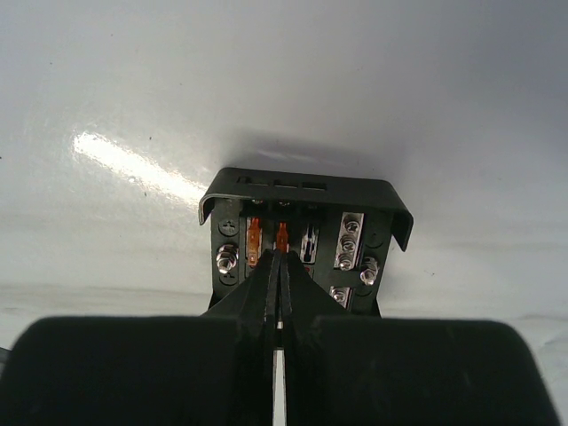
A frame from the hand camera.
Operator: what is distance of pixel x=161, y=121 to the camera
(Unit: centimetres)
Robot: 15.7cm
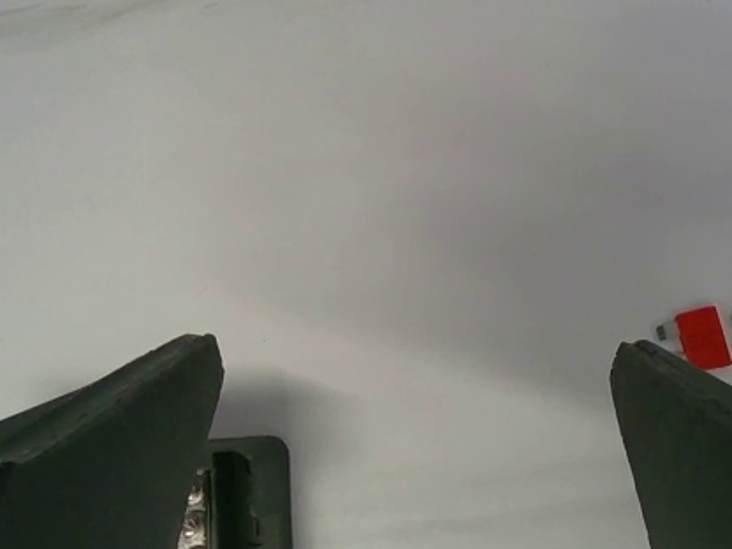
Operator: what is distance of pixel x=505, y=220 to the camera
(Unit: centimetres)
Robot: 22.3cm
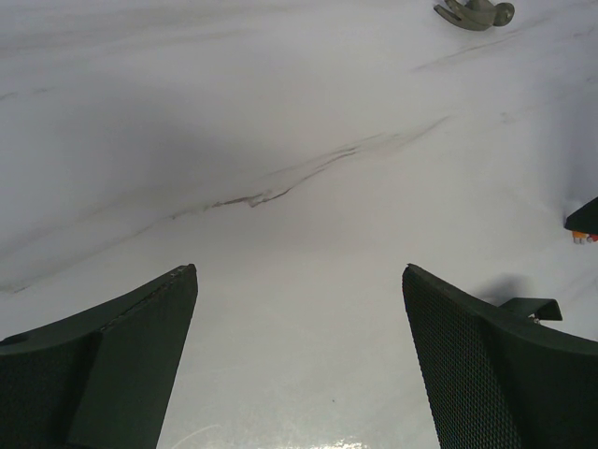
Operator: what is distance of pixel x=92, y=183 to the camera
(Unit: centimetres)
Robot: 20.5cm
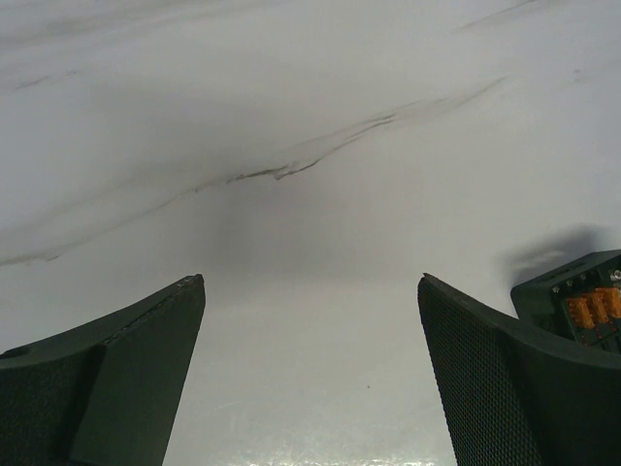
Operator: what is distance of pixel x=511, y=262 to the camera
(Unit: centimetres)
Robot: 26.5cm
